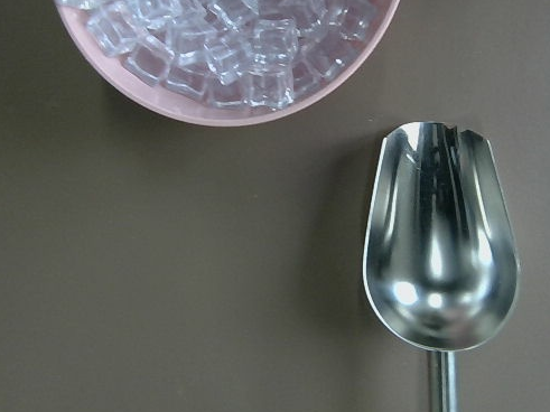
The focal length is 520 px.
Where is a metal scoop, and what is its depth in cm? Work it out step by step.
Pixel: (441, 269)
Opposite edges: (363, 265), (517, 284)
Size in pixels = √((517 − 363)² + (284 − 265)²) = 155 px
Actual size ≈ 9.7 cm
Distance from the camera = focal length × actual size ÷ size in pixels = 520 × 9.7 ÷ 155 = 32.5 cm
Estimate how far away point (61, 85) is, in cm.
38.7
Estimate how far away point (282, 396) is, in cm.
38.3
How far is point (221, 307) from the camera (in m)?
0.384
